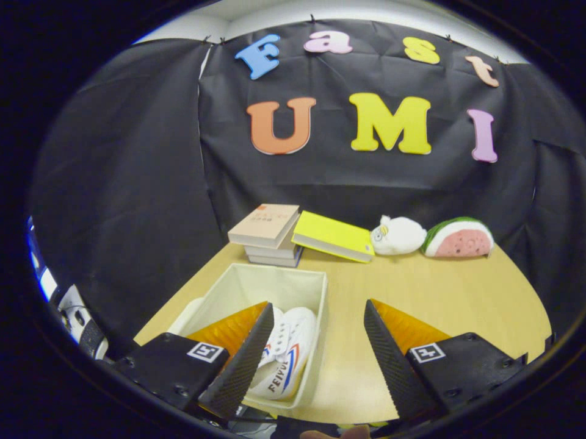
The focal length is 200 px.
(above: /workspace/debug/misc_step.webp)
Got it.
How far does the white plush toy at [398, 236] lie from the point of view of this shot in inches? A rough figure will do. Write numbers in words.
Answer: Seventeen inches.
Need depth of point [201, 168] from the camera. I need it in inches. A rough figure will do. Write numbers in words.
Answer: Thirty-three inches.
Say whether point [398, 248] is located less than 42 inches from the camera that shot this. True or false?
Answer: True.
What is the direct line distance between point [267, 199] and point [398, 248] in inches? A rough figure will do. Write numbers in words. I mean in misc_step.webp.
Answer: Twenty inches.
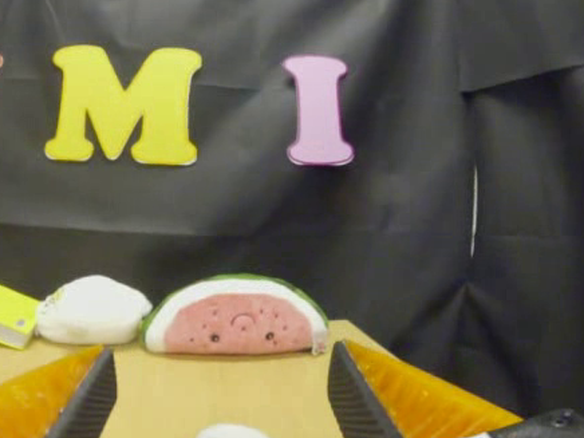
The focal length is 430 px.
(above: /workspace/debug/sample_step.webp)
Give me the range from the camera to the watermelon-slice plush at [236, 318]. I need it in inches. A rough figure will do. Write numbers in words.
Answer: Twenty-five inches.
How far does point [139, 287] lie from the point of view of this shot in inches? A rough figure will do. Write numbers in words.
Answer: Thirty-six inches.
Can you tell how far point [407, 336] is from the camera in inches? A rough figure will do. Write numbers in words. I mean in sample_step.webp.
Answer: Forty-three inches.
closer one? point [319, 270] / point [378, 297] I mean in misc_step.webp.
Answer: Point [378, 297].
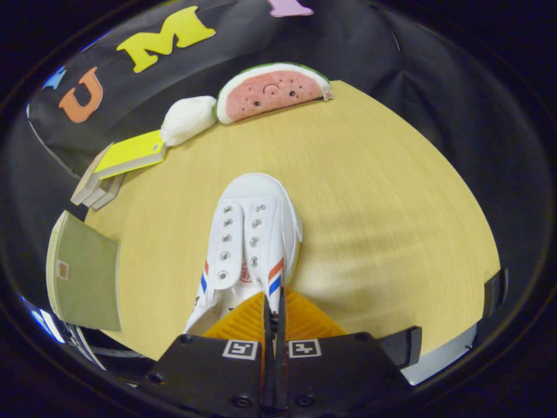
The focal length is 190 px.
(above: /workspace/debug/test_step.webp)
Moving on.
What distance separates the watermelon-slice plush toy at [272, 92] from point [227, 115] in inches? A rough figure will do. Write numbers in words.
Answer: Five inches.
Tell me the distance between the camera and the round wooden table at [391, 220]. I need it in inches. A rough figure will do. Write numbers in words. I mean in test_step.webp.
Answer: Seven inches.
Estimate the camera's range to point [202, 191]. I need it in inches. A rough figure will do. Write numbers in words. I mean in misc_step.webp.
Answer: Thirty-five inches.
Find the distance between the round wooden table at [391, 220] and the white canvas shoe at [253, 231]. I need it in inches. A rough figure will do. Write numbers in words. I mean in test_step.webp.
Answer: Six inches.
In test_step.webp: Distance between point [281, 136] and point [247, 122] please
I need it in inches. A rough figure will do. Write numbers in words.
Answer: Six inches.
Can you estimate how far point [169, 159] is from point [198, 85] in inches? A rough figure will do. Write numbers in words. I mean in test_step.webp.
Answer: Fifteen inches.
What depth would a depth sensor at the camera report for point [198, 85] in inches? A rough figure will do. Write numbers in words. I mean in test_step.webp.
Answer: Twenty inches.
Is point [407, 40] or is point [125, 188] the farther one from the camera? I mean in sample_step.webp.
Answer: Point [407, 40].
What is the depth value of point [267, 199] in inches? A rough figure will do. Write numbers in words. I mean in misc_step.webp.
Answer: Thirty inches.
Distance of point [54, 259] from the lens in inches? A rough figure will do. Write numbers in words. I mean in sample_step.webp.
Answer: Thirty-three inches.
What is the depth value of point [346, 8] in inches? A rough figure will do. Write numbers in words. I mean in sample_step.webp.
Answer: Forty inches.
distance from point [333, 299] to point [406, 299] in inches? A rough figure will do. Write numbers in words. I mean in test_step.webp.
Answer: Three inches.
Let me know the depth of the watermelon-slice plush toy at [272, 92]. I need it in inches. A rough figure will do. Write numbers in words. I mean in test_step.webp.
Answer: Thirteen inches.
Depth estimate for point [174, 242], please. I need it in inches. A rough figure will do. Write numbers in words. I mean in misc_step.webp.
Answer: Thirty inches.
